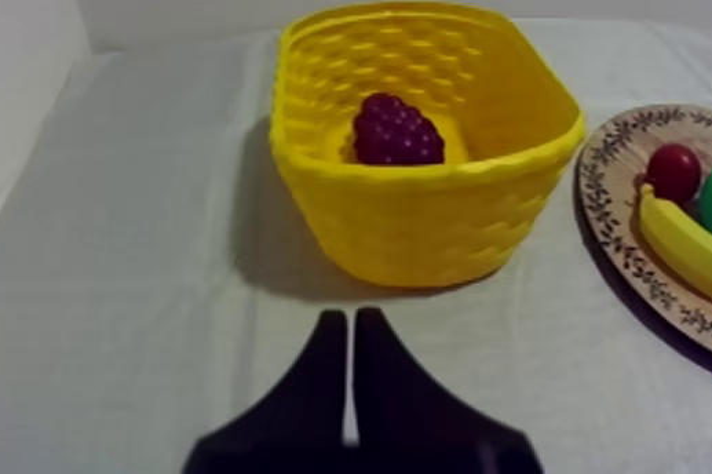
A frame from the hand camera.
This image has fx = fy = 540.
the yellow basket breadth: 17.5 cm
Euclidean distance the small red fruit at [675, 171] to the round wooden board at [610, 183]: 5.8 cm
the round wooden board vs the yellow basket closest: the yellow basket
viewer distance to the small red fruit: 36.1 cm
